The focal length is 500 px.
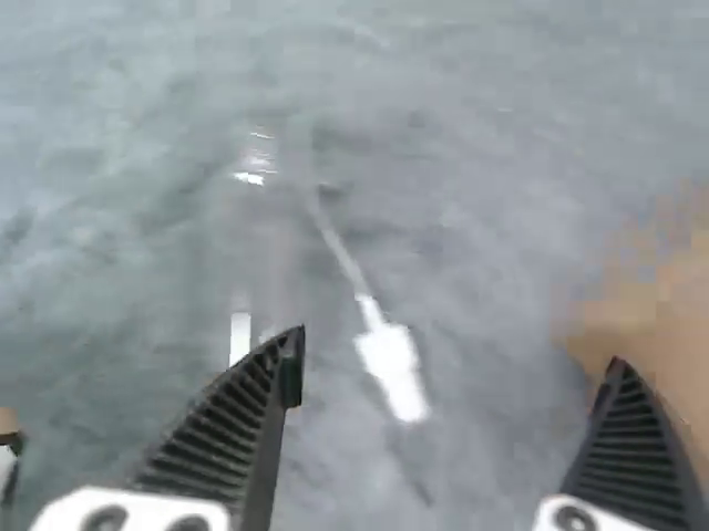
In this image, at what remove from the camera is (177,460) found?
0.086 metres

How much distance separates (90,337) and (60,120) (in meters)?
0.106

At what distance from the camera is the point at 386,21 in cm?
25.8

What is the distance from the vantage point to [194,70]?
0.811ft

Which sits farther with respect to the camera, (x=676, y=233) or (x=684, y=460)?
(x=676, y=233)

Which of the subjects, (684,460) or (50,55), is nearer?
(684,460)

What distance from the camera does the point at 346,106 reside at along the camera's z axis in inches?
9.87

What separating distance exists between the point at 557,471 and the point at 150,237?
22.3cm

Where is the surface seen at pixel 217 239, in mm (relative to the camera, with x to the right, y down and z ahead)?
(-70, -13, 237)

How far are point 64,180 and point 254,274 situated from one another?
10.0 centimetres

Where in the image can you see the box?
(654, 300)

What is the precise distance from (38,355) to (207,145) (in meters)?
0.124

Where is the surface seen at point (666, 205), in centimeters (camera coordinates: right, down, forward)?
(15.4, -3.2, 25.7)

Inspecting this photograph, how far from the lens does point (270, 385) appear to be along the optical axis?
112 millimetres

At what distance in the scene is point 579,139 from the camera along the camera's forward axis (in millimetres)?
259

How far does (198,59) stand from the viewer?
24.8cm

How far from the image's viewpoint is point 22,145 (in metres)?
0.238

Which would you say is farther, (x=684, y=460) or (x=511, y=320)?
(x=511, y=320)
